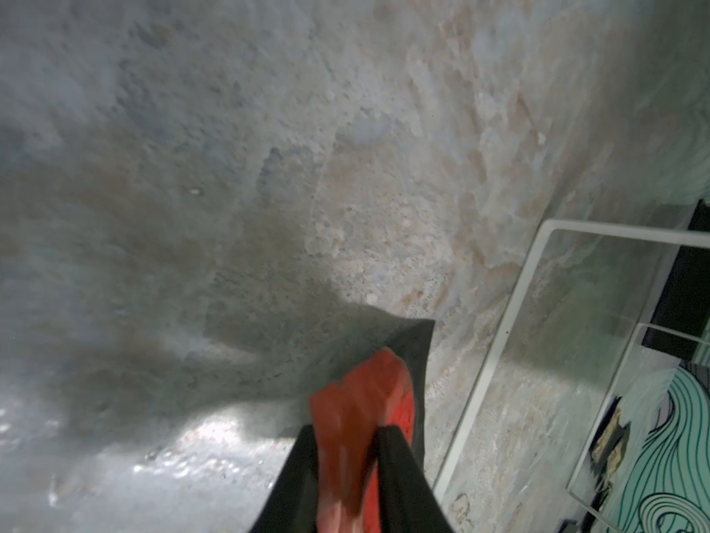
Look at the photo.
point (58, 166) / point (442, 111) distance (millimeters): 114
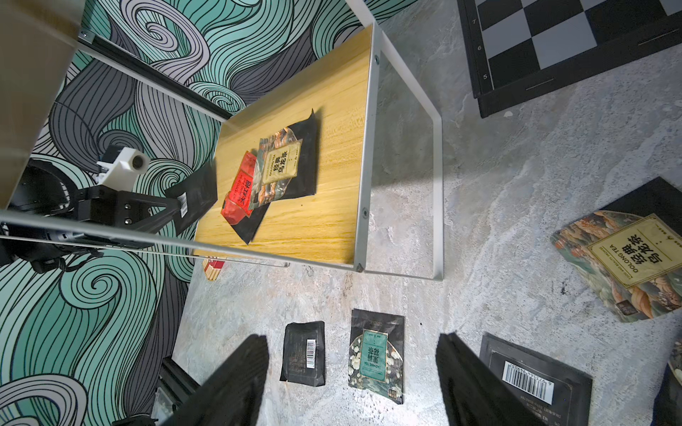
point (109, 413) / point (464, 70) distance (millimeters): 1015
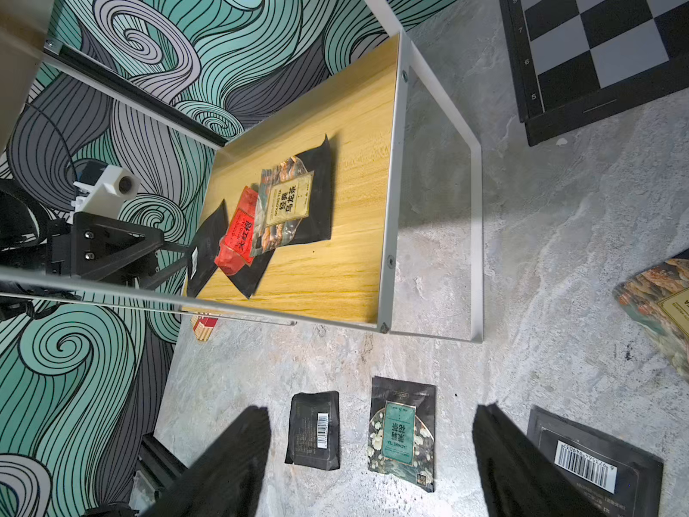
point (83, 33) / point (359, 393) distance (millimeters): 819
